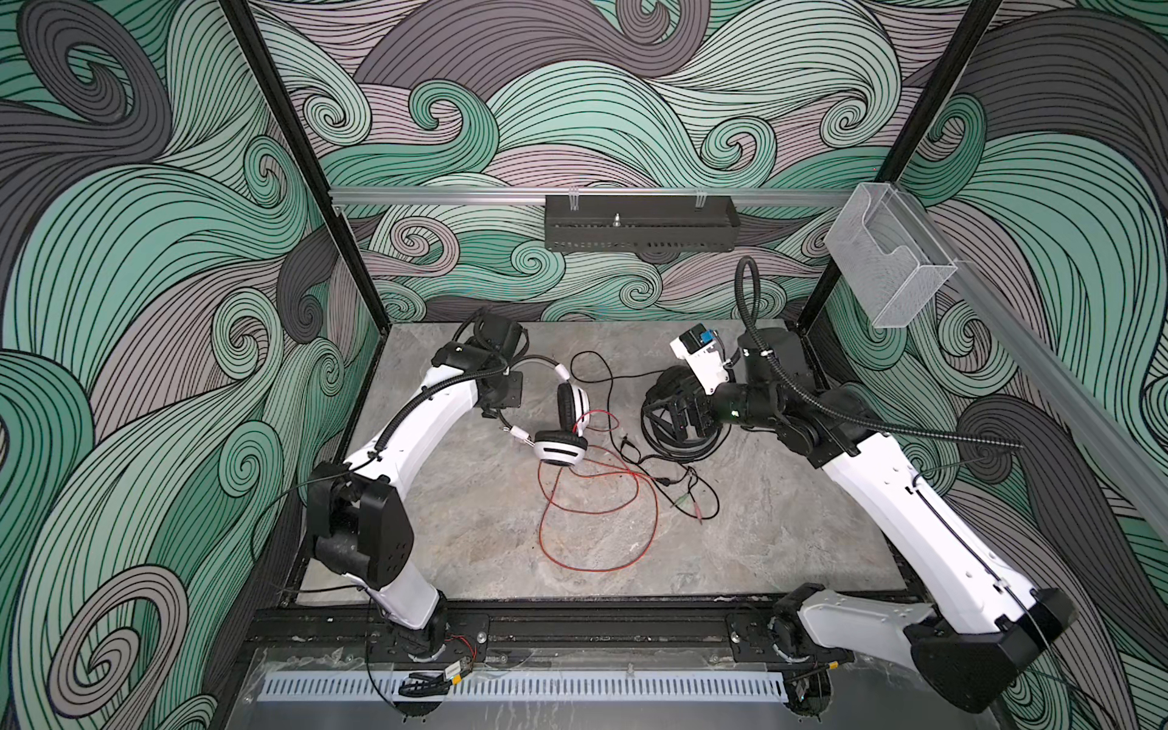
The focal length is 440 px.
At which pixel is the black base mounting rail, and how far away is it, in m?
(483, 631), 0.750 m
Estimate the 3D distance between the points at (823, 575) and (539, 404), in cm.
67.0
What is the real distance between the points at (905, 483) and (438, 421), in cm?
50.1
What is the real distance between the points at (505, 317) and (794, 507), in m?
0.706
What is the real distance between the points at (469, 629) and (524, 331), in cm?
51.2
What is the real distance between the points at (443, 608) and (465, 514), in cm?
23.2
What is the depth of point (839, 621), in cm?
57.2
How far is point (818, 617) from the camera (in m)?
0.609
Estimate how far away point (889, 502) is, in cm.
43.1
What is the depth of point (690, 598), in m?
0.820
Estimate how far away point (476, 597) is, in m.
0.801
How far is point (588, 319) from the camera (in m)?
1.288
